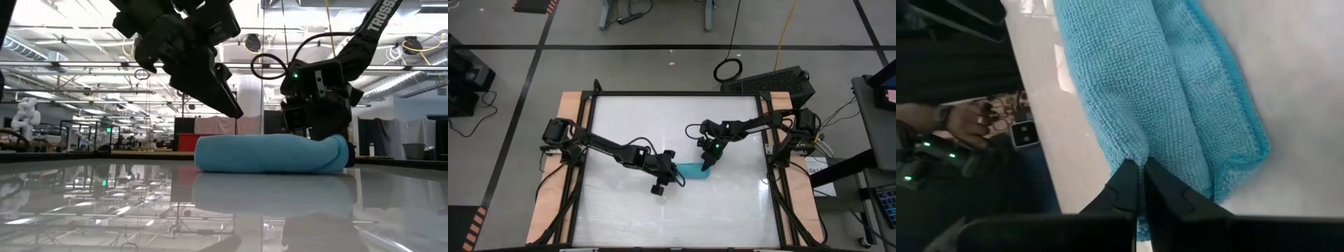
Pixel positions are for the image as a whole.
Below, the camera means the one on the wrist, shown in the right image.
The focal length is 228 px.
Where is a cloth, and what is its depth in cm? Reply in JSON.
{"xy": [1134, 83], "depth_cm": 11.4}
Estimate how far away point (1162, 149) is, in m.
0.112
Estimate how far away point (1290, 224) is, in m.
0.035
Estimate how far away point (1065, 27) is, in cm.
11.9
